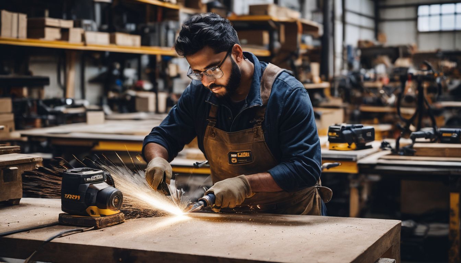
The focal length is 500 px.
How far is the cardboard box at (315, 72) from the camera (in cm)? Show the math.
Edge pixels: (314, 62), (316, 83)
Actual size across the line of sight ≈ 37.7 cm
Apparent size = sqrt((316 - 314)^2 + (83 - 62)^2) = 21 px
Depth = focal length * actual size / apparent size = 500 * 37.7 / 21 = 897.6 cm
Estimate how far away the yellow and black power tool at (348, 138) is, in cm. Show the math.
Edge pixels: (327, 136), (374, 136)
Actual size across the line of sight ≈ 35.5 cm
Apparent size = 374 - 327 = 47 px
Depth = focal length * actual size / apparent size = 500 * 35.5 / 47 = 377.7 cm
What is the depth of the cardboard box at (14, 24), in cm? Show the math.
Edge pixels: (15, 12), (14, 38)
Actual size across the line of sight ≈ 22.0 cm
Apparent size = sqrt((15 - 14)^2 + (38 - 12)^2) = 26 px
Depth = focal length * actual size / apparent size = 500 * 22.0 / 26 = 423.1 cm
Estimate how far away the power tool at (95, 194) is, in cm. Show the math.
Edge pixels: (60, 198), (123, 198)
Actual size across the line of sight ≈ 23.8 cm
Apparent size = 123 - 60 = 63 px
Depth = focal length * actual size / apparent size = 500 * 23.8 / 63 = 188.9 cm
